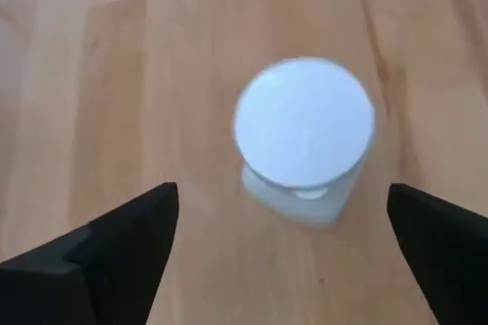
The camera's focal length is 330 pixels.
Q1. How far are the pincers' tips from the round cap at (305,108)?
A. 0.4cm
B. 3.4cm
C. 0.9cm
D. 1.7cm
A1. B.

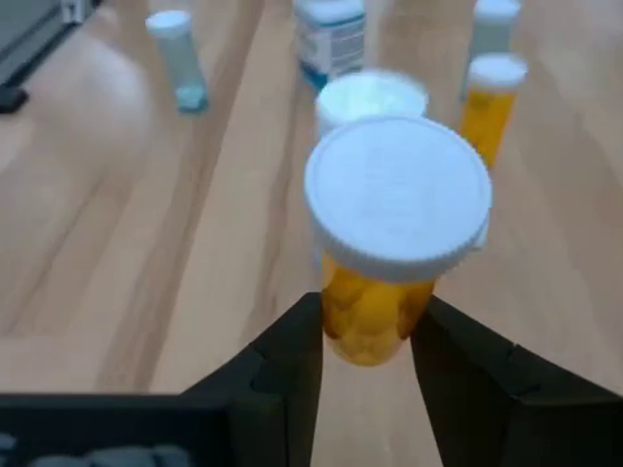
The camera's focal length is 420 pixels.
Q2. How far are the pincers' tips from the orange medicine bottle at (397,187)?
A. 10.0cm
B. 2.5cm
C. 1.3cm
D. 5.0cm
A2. D.

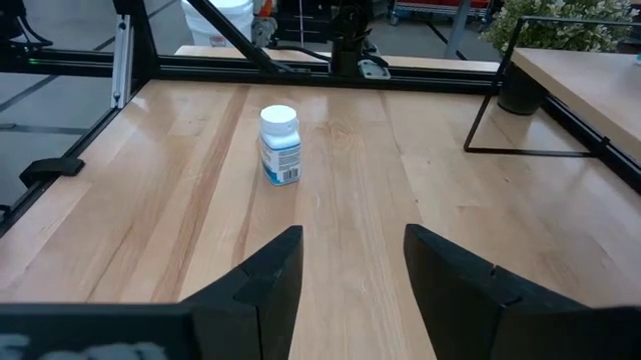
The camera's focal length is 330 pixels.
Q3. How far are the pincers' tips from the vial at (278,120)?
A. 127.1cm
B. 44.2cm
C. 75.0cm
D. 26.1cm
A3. D.

